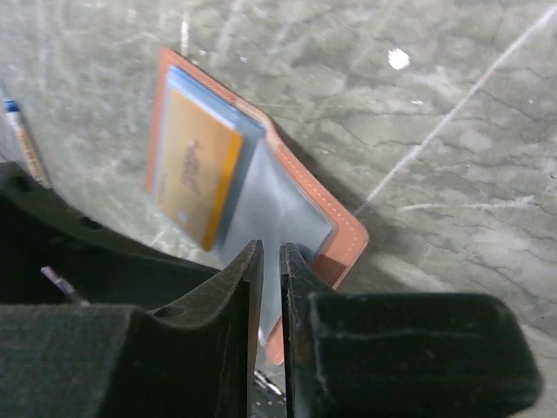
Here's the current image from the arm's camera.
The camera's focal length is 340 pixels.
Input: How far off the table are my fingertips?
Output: About 3.0 cm.
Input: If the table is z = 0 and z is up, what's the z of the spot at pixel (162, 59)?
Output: About 0.0 cm.
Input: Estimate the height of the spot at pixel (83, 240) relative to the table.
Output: About 7.9 cm.
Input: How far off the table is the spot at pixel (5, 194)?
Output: About 9.9 cm.
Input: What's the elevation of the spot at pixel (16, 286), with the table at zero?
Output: About 10.6 cm.
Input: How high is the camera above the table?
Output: About 13.3 cm.
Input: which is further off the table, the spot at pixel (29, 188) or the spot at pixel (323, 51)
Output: The spot at pixel (29, 188).
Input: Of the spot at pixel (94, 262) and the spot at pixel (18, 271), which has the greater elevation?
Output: The spot at pixel (18, 271).
